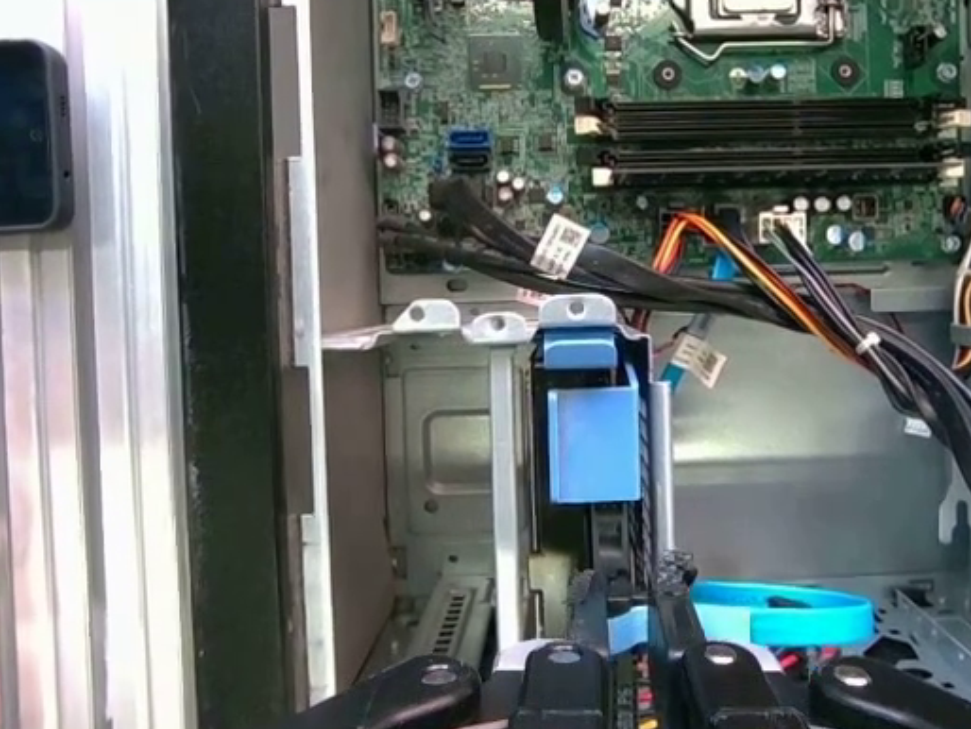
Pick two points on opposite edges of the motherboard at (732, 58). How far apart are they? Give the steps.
Actual span ≈ 24.5 cm
Endpoints: (376, 58), (960, 58)
Span in the image = 960 - 376 = 584 px
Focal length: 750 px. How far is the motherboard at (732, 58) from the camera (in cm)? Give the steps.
Depth = focal length × actual span / span in the image = 750 × 24.5 / 584 = 31.5 cm
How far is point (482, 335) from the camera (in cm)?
16.9
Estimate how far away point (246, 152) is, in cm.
15.1
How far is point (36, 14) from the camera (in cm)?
31.7
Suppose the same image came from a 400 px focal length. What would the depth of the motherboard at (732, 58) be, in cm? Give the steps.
Depth = focal length × actual span / span in the image = 400 × 24.5 / 584 = 16.8 cm
